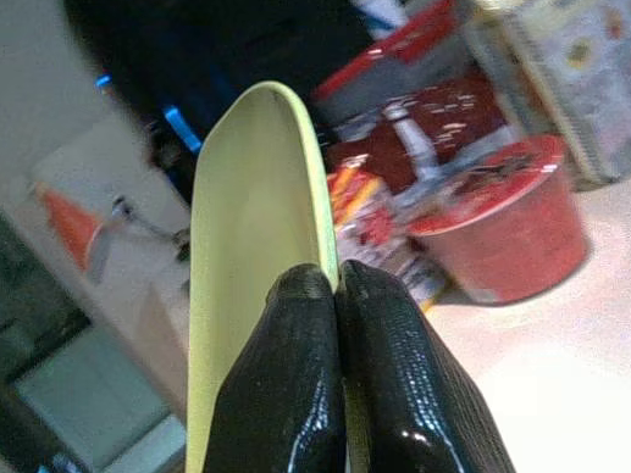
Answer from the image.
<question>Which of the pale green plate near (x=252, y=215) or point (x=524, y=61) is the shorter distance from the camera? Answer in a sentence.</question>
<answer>Comparing the pale green plate near (x=252, y=215) with point (x=524, y=61), the nearer to the camera is the pale green plate near (x=252, y=215).</answer>
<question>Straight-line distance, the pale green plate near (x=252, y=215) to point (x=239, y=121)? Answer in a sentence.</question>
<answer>The pale green plate near (x=252, y=215) and point (x=239, y=121) sit about 4 cm from each other.</answer>
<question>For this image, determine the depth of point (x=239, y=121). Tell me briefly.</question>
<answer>In camera coordinates, point (x=239, y=121) has a depth of 20 cm.</answer>
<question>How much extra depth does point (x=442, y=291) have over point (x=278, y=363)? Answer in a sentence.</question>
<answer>Compared with point (x=278, y=363), point (x=442, y=291) is farther from the lens by 39 cm.</answer>
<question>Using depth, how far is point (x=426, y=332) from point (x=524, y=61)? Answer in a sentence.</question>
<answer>Point (x=524, y=61) lies at a distance from point (x=426, y=332) of about 42 cm.</answer>
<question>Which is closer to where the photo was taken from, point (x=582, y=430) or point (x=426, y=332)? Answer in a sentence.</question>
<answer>Checking point (x=582, y=430) against point (x=426, y=332), the one with less depth is point (x=426, y=332).</answer>
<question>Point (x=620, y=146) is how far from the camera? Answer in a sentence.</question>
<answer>The estimated depth of point (x=620, y=146) from the camera is 44 cm.</answer>
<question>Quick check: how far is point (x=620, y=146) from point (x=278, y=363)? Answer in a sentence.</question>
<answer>The segment joining point (x=620, y=146) and point (x=278, y=363) has a length of 47 cm.</answer>
